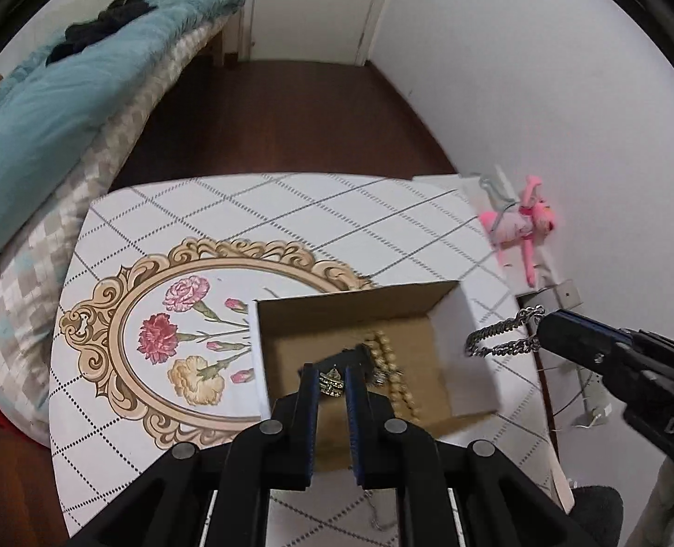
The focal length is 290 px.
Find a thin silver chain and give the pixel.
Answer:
(375, 516)

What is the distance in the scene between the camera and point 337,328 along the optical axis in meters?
0.264

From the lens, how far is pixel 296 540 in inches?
6.31

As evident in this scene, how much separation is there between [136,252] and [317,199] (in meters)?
0.225

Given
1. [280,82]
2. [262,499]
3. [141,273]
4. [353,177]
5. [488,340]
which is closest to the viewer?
[262,499]

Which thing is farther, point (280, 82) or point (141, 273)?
point (280, 82)

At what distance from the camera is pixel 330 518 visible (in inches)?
6.97

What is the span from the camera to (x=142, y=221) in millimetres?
282

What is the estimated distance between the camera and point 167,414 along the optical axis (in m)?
0.193

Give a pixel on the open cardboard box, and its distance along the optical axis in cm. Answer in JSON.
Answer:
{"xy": [452, 369], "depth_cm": 25.0}

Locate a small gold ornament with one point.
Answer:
[330, 384]

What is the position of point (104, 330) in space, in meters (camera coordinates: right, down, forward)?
(-0.233, 0.052, 0.212)

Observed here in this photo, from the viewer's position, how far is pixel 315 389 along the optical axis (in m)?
0.103

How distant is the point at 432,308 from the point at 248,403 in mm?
199

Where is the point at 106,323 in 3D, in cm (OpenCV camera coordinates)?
(-23.2, 4.6, 21.6)

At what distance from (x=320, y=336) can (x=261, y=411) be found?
0.365ft

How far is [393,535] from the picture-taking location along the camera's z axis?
174 mm

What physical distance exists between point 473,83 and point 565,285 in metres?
0.835

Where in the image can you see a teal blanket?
(48, 102)

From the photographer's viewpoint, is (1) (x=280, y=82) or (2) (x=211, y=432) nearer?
(2) (x=211, y=432)

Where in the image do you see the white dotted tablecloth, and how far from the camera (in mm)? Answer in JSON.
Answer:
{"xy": [309, 213], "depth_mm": 331}

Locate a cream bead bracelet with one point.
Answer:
[388,360]

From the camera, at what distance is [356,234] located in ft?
1.082
